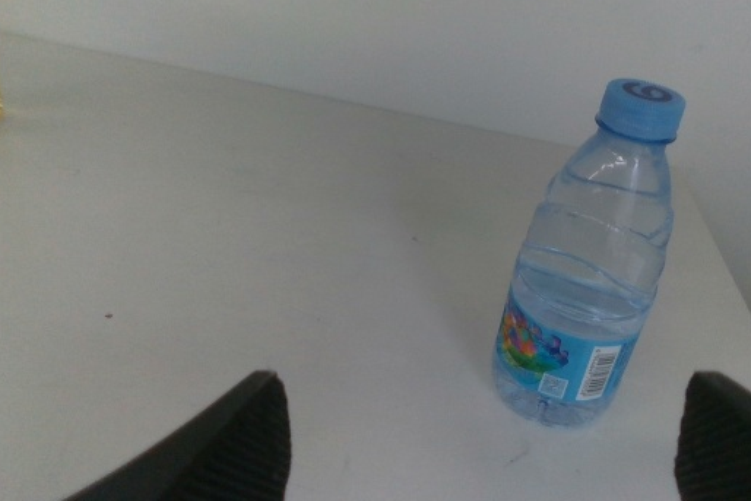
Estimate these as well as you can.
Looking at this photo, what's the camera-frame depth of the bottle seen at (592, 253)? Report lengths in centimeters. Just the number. 26.6
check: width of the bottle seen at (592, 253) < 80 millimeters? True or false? true
